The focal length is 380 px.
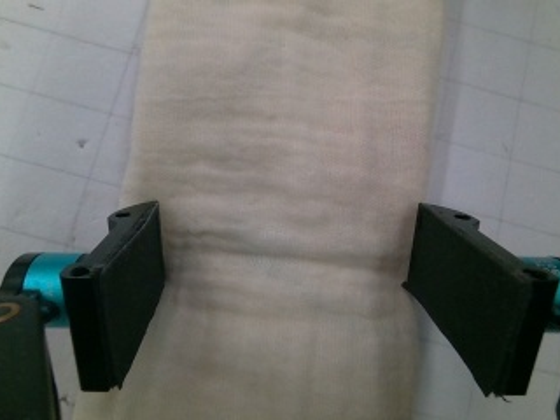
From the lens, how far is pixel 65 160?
103 millimetres

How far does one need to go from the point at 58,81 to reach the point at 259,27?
0.199 ft

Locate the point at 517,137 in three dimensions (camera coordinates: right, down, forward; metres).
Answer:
(0.073, -0.023, 0.123)

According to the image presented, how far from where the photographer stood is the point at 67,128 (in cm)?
10.4

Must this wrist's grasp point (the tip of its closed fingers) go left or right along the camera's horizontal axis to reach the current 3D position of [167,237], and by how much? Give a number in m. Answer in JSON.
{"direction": "left", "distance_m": 0.028}

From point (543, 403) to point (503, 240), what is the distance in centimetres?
4.7

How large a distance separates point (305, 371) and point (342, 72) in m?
0.078

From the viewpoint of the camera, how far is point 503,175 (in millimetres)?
121

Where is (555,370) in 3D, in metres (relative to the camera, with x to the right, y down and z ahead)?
(0.078, 0.046, 0.114)

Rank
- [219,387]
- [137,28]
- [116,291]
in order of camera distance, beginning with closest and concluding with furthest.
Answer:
[116,291] < [219,387] < [137,28]

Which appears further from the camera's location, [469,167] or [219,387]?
[469,167]

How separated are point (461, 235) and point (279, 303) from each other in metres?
0.042

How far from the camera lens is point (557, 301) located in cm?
6.9

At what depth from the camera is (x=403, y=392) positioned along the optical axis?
9.7 cm

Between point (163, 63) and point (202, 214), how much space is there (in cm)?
4.9

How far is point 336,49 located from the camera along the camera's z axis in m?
0.110

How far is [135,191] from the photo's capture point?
0.330 ft

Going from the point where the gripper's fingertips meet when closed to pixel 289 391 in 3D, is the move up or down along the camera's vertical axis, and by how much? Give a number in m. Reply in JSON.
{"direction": "down", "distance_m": 0.035}

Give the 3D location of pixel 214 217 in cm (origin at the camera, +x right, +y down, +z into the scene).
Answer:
(-1.6, 0.2, 9.2)

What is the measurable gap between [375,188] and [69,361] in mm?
88

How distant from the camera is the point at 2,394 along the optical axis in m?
0.043

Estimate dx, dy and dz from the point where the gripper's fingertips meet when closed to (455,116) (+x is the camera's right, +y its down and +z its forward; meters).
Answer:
(0.053, -0.036, 0.007)

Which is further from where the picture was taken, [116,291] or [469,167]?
[469,167]

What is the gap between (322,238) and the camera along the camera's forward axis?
9.5 cm

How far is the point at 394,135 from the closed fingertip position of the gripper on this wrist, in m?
0.045

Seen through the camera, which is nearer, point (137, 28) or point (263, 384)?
point (263, 384)

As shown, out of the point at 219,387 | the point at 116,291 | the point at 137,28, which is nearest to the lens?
the point at 116,291
